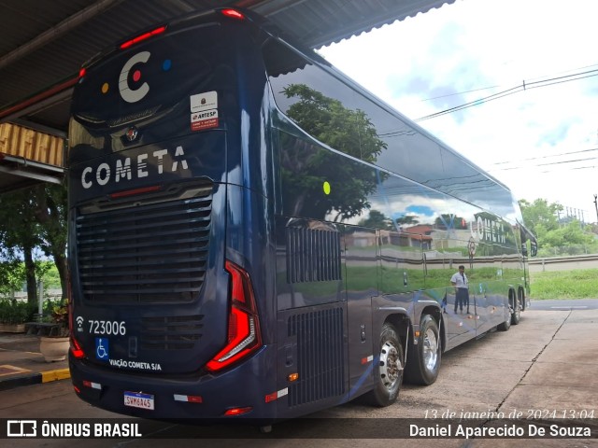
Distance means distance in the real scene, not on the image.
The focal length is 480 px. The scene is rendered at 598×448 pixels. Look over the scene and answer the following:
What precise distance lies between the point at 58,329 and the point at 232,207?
902 centimetres

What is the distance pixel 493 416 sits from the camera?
5.44 metres

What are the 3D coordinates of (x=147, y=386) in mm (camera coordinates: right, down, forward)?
(-1243, 1335, 3953)

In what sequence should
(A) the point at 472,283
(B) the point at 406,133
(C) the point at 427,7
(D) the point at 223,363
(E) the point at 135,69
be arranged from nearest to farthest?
(D) the point at 223,363, (E) the point at 135,69, (C) the point at 427,7, (B) the point at 406,133, (A) the point at 472,283

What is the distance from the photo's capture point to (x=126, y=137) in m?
4.41

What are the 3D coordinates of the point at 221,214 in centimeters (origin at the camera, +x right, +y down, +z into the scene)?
(-61, -8, 385)

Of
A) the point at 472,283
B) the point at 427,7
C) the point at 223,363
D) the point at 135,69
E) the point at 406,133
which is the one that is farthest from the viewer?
the point at 472,283

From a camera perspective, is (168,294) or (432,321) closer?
(168,294)

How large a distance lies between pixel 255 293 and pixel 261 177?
951 mm

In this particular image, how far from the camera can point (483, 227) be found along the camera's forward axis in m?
10.5

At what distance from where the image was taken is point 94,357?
14.6 ft

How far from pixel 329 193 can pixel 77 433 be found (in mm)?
3830

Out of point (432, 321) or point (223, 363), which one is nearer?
point (223, 363)

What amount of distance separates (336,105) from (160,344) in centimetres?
318

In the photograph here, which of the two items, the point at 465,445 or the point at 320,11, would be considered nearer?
the point at 465,445

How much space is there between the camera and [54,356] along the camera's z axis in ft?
31.1

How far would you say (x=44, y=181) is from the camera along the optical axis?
1217 centimetres

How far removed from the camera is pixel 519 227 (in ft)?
51.4

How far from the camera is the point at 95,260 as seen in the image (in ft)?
15.1

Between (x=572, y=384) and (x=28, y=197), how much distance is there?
16940 mm

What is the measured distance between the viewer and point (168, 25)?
174 inches

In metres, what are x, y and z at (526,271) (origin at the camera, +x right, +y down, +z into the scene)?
(8.10, 1.68, 17.19)

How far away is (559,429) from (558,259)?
1810 inches
